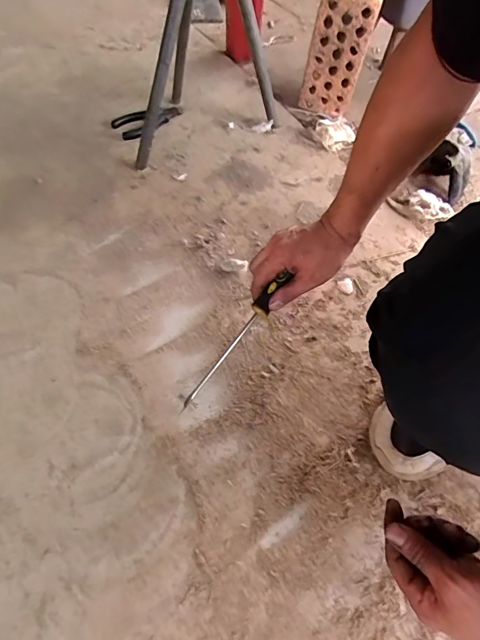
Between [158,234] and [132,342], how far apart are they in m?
0.209

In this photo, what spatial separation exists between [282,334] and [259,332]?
0.035 m

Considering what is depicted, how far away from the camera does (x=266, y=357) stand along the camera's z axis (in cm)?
59.4

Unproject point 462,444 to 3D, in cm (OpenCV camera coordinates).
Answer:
(11.4, 6.4, 21.7)

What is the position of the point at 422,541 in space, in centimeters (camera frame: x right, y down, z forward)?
(15.5, 18.8, 36.1)

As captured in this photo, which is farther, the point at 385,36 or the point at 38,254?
the point at 385,36

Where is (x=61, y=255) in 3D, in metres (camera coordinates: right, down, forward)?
(-0.284, -0.103, 0.672)

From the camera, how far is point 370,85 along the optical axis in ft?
3.463

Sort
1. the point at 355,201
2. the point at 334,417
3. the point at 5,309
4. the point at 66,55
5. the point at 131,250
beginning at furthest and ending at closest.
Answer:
the point at 66,55 → the point at 131,250 → the point at 5,309 → the point at 334,417 → the point at 355,201

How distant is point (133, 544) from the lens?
45.9cm

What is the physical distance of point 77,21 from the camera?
107.2 centimetres

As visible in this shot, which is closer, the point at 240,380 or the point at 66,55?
the point at 240,380

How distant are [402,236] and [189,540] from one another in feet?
1.924

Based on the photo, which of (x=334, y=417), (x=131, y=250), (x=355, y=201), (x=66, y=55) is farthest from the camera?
(x=66, y=55)

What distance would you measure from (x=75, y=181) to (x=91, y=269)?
0.705ft

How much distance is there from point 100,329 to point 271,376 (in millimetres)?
250

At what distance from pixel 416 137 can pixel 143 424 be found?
1.480ft

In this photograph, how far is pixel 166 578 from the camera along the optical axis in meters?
0.445

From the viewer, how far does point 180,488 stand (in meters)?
0.493

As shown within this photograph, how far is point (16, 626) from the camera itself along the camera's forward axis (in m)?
0.417

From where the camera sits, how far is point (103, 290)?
64.0 centimetres

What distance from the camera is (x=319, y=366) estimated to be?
58.4 cm

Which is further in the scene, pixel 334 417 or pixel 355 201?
pixel 334 417
